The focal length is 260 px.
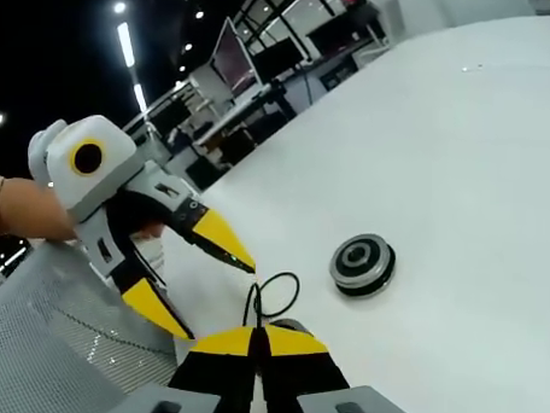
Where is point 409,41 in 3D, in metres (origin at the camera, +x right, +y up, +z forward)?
(0.544, 0.638, 0.748)

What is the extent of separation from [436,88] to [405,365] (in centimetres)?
39.8

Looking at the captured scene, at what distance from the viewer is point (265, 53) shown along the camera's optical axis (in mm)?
2114

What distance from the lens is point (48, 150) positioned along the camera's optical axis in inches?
5.19

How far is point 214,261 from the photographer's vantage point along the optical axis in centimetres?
30.2

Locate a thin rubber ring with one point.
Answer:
(276, 295)

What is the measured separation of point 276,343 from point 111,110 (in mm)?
4539

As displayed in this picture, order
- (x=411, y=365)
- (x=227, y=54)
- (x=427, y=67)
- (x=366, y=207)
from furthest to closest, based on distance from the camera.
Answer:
(x=227, y=54)
(x=427, y=67)
(x=366, y=207)
(x=411, y=365)

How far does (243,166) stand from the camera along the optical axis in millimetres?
575

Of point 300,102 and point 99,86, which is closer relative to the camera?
point 300,102

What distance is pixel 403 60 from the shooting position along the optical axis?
0.56 metres

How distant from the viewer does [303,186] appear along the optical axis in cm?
32.3

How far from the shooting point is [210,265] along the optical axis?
29.8 centimetres

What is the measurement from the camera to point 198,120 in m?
3.48

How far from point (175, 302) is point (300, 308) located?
174 millimetres

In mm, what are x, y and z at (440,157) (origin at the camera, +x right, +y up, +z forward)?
(159, 45, 204)

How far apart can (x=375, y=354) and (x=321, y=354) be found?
6.1 cm

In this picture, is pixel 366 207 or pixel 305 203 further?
pixel 305 203
